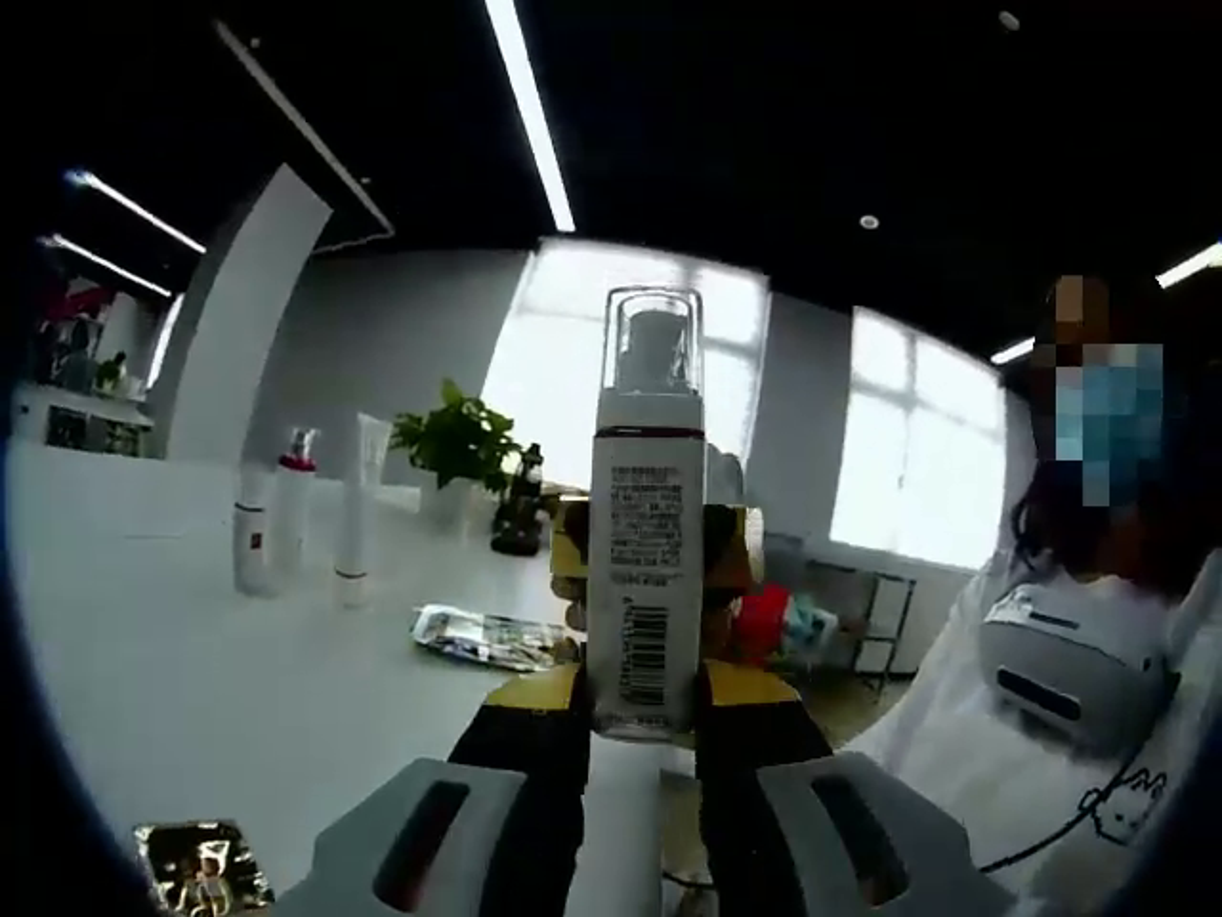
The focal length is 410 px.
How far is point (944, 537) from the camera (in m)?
2.352
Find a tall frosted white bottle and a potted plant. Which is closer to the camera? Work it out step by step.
Tall frosted white bottle: pixel (646, 482), depth ≈ 10.3 cm
Potted plant: pixel (461, 440), depth ≈ 95.9 cm
Depths: 10.3 < 95.9
Answer: tall frosted white bottle
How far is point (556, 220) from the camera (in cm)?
214.1
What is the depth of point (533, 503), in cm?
93.1
